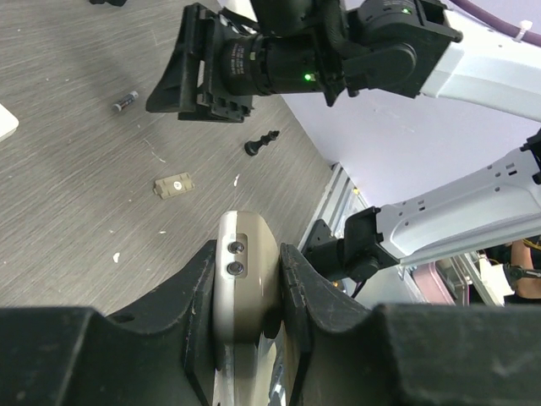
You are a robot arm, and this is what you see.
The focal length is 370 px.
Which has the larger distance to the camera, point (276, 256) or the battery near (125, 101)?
The battery near (125, 101), by depth.
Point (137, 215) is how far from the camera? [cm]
Its depth is about 40.1 centimetres.
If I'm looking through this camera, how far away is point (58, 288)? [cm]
Estimated at 31.3 centimetres.
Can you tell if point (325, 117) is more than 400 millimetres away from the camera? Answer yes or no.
Yes
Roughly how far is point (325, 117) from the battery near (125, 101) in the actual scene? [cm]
About 45.4 centimetres.
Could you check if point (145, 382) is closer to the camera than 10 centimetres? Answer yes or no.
Yes
